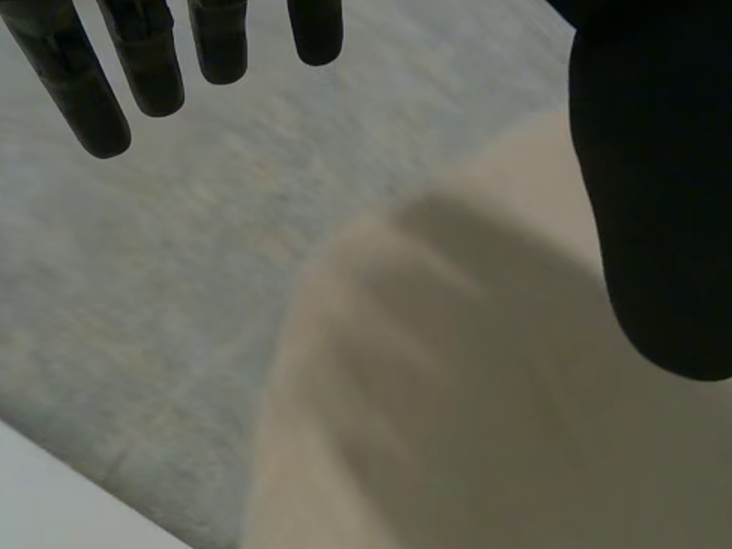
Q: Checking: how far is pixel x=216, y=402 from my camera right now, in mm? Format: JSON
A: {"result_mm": 511}
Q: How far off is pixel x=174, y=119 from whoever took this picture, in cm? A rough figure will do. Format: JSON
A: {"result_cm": 48}
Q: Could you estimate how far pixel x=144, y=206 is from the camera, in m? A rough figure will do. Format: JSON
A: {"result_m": 0.48}
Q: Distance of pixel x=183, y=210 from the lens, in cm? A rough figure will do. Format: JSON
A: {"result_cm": 49}
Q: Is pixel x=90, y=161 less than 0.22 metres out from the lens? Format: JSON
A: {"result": false}
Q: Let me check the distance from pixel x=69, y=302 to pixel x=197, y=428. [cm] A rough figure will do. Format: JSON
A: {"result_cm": 15}
